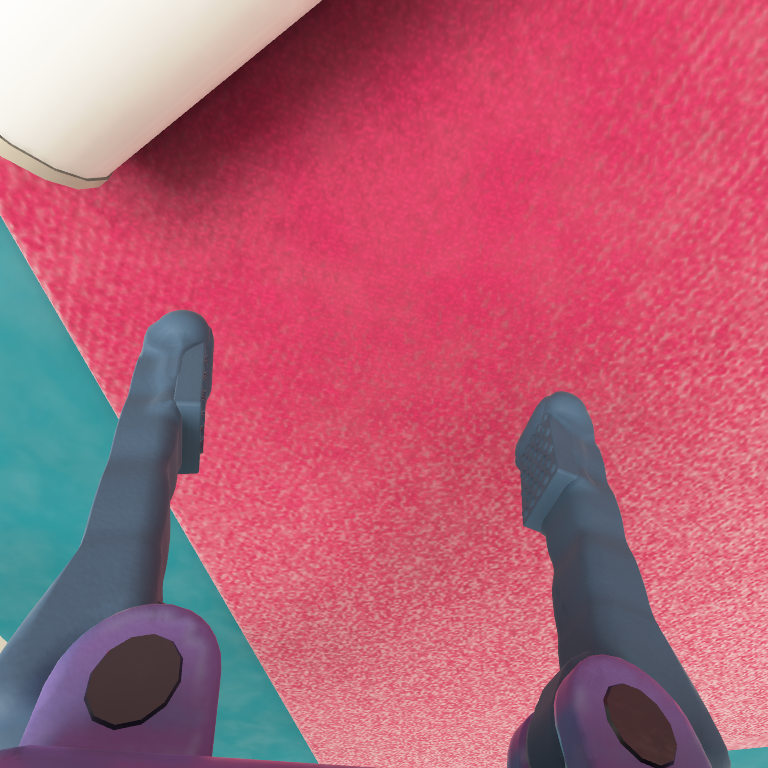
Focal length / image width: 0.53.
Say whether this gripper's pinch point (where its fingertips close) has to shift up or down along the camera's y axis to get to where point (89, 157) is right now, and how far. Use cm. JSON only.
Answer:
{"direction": "up", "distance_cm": 7.8}

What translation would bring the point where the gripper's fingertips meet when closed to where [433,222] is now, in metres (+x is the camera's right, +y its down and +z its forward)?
(0.026, -0.079, 0.066)

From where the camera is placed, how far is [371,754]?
52.3cm

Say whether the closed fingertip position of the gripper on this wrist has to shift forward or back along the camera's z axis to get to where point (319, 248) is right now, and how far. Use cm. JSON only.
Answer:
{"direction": "forward", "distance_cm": 7.1}

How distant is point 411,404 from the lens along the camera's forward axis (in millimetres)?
255

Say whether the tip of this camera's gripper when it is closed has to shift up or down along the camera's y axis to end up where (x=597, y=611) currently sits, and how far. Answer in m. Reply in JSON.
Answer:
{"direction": "down", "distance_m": 0.039}

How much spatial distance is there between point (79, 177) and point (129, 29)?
0.055 m

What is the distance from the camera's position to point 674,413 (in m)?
0.265

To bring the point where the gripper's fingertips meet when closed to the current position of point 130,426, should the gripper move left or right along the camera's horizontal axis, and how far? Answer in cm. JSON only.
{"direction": "left", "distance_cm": 4.8}

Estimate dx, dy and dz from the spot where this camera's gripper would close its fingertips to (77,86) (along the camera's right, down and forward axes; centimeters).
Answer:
(-8.5, -8.7, -1.6)

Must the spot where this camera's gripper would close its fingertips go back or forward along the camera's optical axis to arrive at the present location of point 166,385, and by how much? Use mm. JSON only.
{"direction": "back", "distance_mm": 41}

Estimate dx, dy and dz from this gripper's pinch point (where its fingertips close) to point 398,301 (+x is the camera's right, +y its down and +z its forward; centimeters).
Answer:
(0.9, -4.5, 8.6)

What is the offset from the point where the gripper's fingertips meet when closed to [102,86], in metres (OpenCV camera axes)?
(-0.080, -0.088, -0.013)

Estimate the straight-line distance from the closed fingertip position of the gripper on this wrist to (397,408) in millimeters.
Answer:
122

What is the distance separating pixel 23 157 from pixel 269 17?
0.284 feet

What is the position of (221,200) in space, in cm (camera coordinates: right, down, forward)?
(-7.5, -8.4, 19.4)

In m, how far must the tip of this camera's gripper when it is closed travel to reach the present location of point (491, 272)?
0.114

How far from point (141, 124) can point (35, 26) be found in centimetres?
3.3

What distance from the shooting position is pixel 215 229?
0.657 ft

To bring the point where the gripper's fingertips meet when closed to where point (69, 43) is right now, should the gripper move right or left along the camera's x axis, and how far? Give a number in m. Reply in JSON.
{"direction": "left", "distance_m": 0.082}
